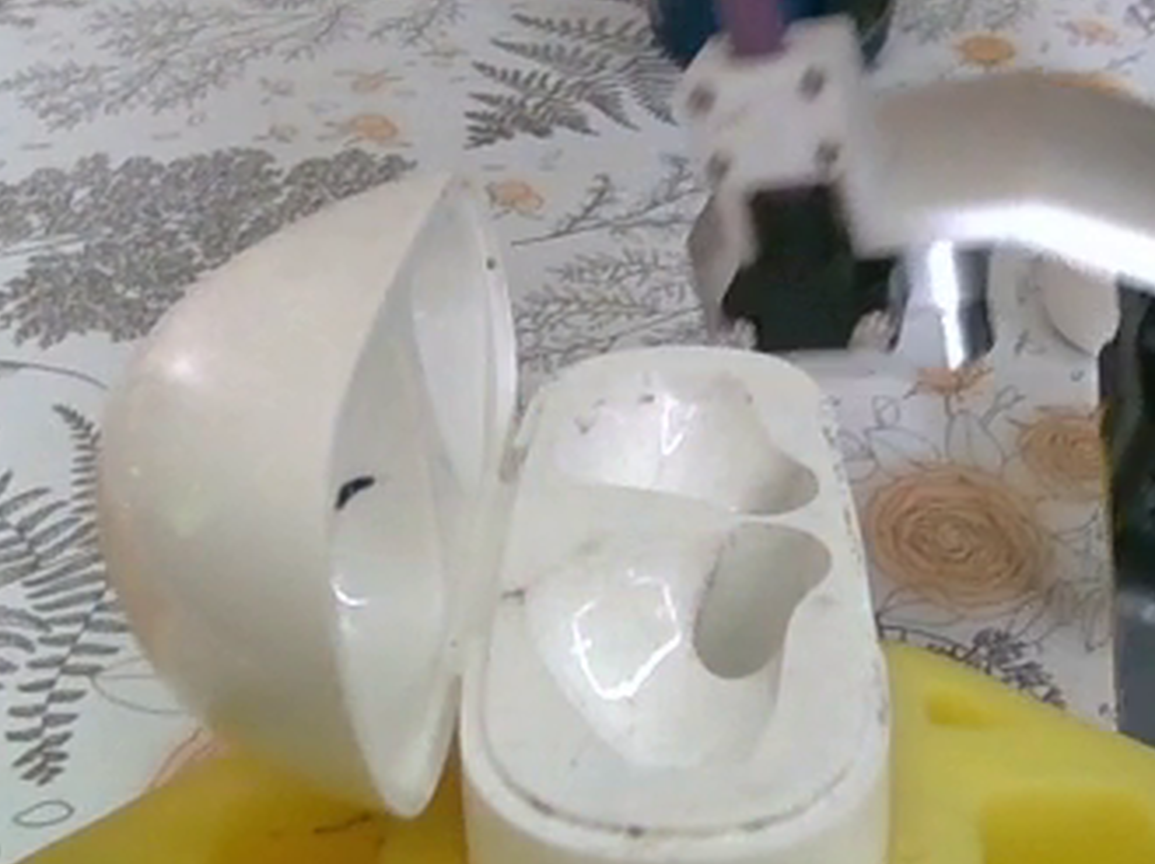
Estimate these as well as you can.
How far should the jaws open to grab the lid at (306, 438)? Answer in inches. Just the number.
0.8
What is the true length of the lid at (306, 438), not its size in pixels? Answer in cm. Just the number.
2.9
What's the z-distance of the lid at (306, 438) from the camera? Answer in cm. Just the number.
5.8
